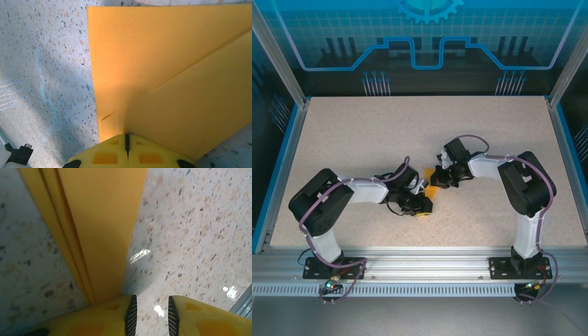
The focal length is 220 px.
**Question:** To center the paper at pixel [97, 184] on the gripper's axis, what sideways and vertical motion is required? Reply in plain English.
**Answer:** About 15 mm to the left and 54 mm up.

